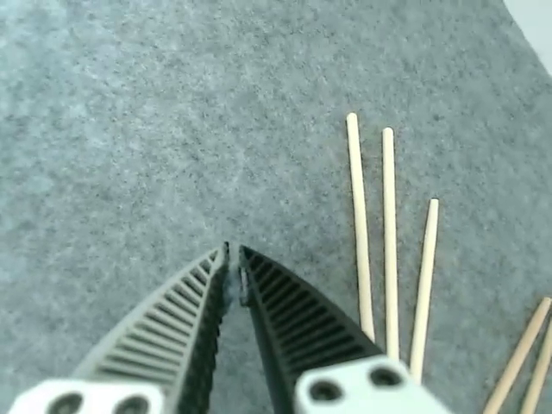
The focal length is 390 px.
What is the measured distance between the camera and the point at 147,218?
16.1 cm

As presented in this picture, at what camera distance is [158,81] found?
6.96 inches

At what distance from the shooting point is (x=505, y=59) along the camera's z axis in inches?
10.92

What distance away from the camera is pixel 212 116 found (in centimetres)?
18.3

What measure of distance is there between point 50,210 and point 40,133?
0.031 metres

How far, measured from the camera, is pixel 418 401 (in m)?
0.070

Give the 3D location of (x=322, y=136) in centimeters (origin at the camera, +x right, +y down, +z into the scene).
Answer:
(2.4, -3.7, 20.4)

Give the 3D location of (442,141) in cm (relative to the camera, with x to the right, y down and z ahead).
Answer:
(10.0, -4.0, 23.6)

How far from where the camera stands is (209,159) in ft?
0.582

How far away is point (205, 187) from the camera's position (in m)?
0.174

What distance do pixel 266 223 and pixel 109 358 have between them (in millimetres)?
106

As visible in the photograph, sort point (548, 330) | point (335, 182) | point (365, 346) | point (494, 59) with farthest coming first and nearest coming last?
1. point (494, 59)
2. point (548, 330)
3. point (335, 182)
4. point (365, 346)

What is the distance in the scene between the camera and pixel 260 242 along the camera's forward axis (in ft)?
0.583

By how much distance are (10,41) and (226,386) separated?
164mm

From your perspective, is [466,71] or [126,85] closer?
[126,85]

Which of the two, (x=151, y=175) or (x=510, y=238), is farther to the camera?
(x=510, y=238)

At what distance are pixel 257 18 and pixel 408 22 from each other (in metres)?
0.104

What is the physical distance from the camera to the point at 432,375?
0.197 m

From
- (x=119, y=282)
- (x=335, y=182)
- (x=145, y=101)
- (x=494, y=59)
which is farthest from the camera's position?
(x=494, y=59)

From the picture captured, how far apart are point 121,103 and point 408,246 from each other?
158 millimetres

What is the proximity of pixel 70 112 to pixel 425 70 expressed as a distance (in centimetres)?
20.2

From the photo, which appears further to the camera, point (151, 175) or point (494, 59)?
point (494, 59)

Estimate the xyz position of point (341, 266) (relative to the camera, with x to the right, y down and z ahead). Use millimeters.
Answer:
(32, 28, 191)
